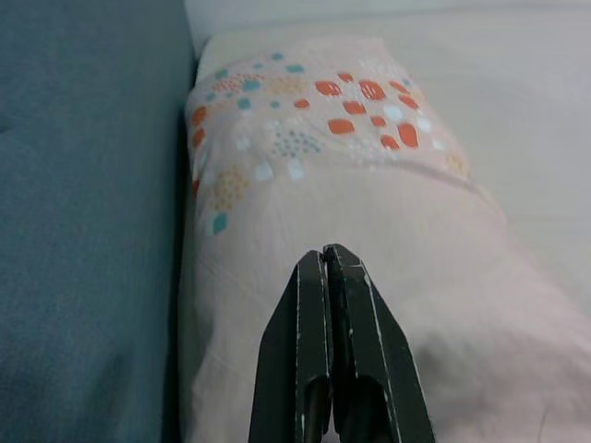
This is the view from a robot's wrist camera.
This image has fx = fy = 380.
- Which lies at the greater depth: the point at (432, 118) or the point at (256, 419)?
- The point at (432, 118).
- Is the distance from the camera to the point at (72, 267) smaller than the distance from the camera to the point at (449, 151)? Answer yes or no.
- Yes.
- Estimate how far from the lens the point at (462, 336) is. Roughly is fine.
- Approx. 0.31 metres.
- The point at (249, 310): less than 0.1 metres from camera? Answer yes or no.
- No.
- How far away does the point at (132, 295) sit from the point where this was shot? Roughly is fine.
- Approx. 0.35 metres.
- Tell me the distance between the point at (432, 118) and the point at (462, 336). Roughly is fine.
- Approx. 0.30 metres.
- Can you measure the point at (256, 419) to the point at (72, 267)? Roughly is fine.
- Approx. 0.24 metres.
